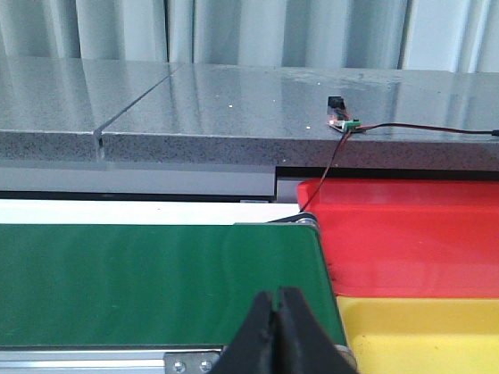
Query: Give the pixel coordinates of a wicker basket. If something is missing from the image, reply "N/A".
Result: N/A
